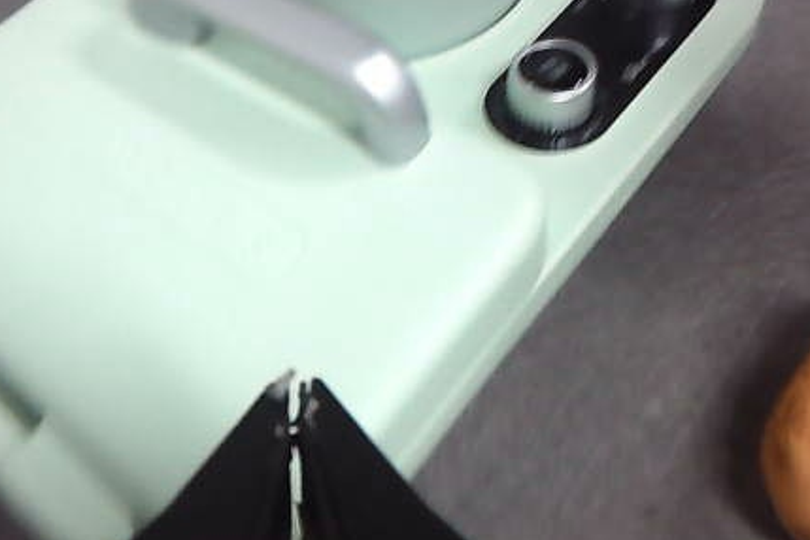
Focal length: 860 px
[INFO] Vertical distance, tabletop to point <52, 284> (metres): 0.088
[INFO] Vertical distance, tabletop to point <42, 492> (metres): 0.077
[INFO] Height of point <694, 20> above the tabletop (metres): 0.057
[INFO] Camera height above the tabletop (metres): 0.322
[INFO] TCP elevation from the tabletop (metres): 0.208
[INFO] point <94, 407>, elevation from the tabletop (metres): 0.087
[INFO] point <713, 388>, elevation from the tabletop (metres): 0.000
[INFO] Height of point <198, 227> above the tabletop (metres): 0.089
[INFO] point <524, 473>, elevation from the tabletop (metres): 0.000
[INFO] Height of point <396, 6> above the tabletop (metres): 0.088
